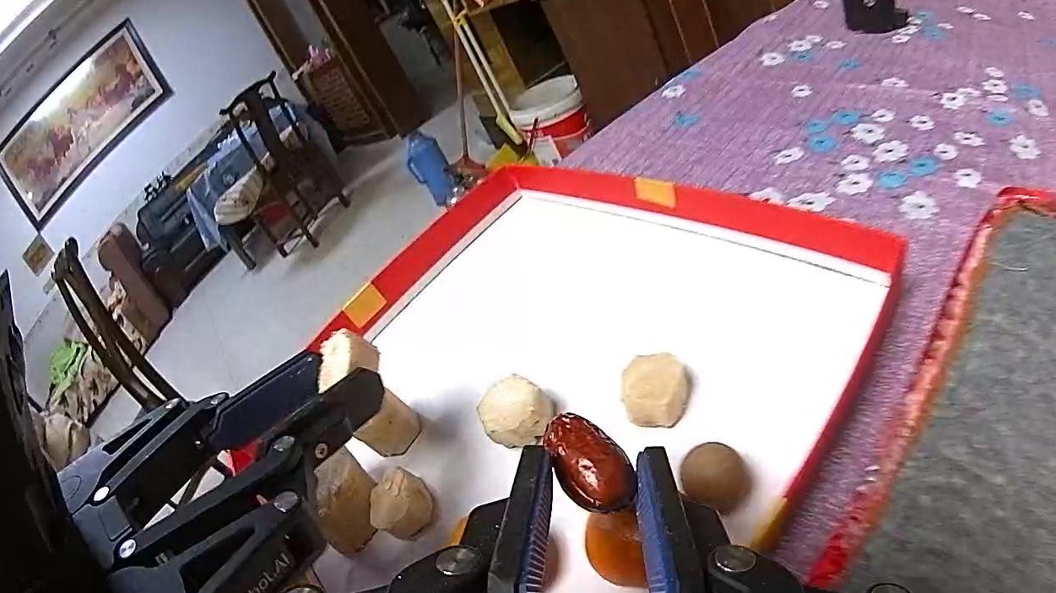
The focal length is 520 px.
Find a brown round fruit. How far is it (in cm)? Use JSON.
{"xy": [713, 477], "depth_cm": 15.3}
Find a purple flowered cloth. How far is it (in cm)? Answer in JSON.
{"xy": [901, 130], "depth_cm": 28.5}
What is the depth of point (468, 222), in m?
0.33
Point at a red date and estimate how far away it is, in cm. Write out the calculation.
Pixel: (597, 477)
Edges: (561, 486), (615, 442)
Apparent size = √((615 - 561)² + (486 - 442)²) = 70 px
True size ≈ 1.6 cm
Depth = focal length × true size / apparent size = 520 × 1.6 / 70 = 11.9 cm
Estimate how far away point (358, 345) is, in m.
0.18
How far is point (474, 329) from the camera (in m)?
0.27
